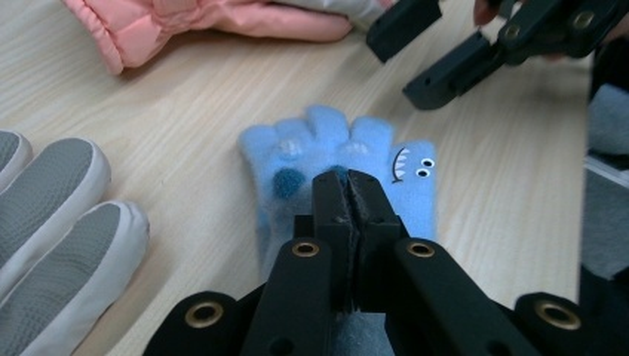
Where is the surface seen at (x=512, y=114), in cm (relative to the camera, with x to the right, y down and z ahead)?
(13.4, -4.2, 21.4)

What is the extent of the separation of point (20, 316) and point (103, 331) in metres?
0.028

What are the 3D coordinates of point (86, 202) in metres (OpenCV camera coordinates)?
(-0.087, 0.010, 0.123)

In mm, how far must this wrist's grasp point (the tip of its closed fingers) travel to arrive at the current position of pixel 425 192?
35

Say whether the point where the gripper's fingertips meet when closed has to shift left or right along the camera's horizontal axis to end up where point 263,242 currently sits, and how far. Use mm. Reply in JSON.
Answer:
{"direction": "left", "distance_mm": 30}

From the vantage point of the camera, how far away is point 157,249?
0.453 ft

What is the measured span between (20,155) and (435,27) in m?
0.277

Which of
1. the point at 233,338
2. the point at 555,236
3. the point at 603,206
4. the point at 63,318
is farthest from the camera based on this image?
the point at 603,206

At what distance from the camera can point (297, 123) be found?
0.167m

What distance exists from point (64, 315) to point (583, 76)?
347mm

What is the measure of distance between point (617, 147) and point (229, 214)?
3.749ft

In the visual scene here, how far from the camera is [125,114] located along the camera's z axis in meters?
0.174

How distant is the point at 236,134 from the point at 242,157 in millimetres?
17

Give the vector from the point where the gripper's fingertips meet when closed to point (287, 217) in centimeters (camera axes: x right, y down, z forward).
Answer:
(-2.0, 0.7, 0.2)

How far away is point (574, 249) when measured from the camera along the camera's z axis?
164 millimetres

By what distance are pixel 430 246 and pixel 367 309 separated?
2.3cm

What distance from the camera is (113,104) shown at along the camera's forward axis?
177mm

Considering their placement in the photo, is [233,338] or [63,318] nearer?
[233,338]

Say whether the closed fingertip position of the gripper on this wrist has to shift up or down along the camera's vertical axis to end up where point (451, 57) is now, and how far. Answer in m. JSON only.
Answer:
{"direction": "up", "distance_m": 0.063}

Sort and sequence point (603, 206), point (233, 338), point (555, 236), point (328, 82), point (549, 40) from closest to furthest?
point (233, 338), point (549, 40), point (555, 236), point (328, 82), point (603, 206)

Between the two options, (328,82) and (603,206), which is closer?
(328,82)

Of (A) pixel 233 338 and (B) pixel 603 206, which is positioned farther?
(B) pixel 603 206

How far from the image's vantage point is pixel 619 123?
932 mm

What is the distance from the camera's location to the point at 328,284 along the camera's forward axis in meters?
0.061

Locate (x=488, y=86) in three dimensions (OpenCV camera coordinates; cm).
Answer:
(12.5, -6.4, 22.6)

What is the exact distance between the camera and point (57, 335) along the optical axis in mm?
101

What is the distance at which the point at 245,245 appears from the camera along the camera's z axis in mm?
144
